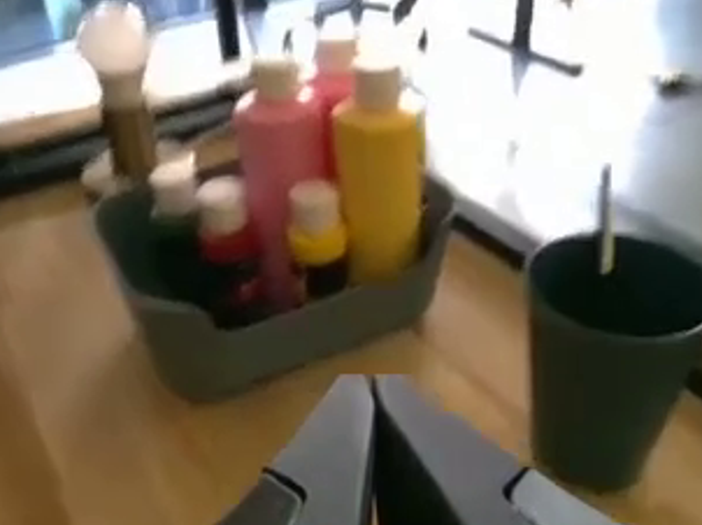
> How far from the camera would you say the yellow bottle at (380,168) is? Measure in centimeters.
Maybe 41.6 cm.
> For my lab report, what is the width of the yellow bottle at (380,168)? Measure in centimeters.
Close to 5.0 cm.
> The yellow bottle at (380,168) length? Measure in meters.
Probably 0.133 m.
